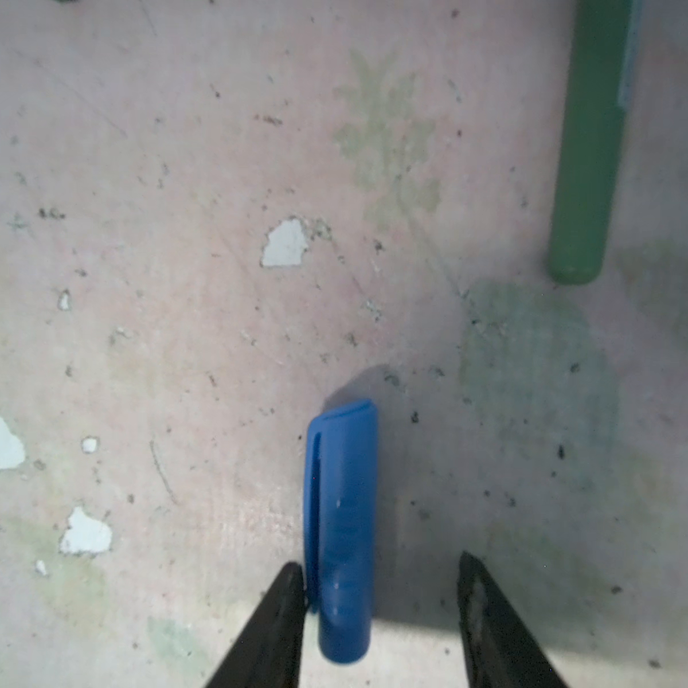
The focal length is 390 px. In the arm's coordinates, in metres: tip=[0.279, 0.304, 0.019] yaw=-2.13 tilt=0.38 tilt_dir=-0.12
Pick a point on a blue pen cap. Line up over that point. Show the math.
Blue pen cap: pixel (343, 507)
Going straight down, the gripper lands at: (372, 582)
Offset right in the picture ≈ -0.006 m
Offset up in the picture ≈ 0.020 m
Picture right, in the arm's axes = (cos(yaw), sin(yaw)) = (cos(-2.13), sin(-2.13)) = (-0.531, -0.848)
Picture up, in the arm's axes = (-sin(yaw), cos(yaw)) = (0.848, -0.531)
Move = offset right × picture right + offset up × picture up = -0.006 × (-0.531, -0.848) + 0.020 × (0.848, -0.531) = (0.020, -0.006) m
Target = tip + move = (0.279, 0.304) + (0.020, -0.006) = (0.299, 0.298) m
Distance to move = √(0.020² + (-0.006)²) = 0.021 m
Already lined up (within 0.02 m)? 0.021 ≥ 0.02, so no
